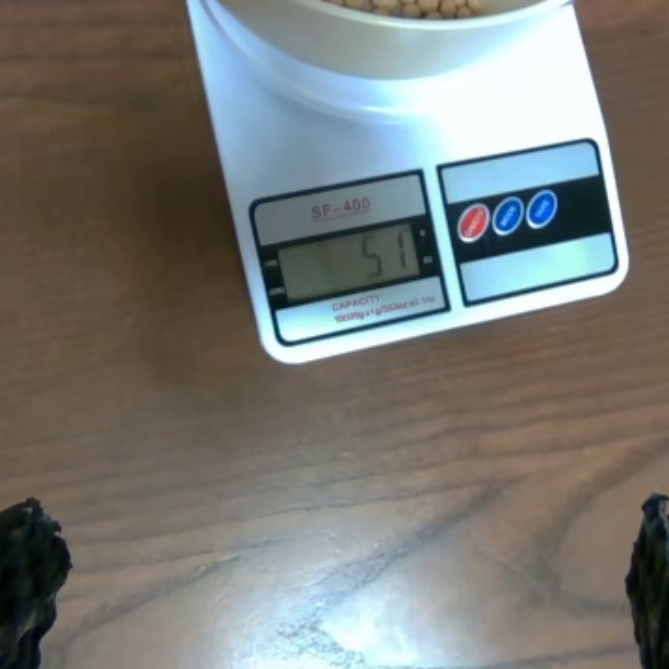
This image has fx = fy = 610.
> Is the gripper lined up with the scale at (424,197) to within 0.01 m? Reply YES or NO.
NO.
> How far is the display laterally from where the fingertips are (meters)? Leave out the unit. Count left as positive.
-0.001
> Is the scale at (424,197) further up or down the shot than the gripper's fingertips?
Up.
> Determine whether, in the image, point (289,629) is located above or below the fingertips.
Below.
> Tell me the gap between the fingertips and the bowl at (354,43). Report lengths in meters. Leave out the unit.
0.132
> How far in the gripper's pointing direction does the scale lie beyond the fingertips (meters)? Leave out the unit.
0.158
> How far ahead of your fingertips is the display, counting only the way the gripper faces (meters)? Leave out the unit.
0.144
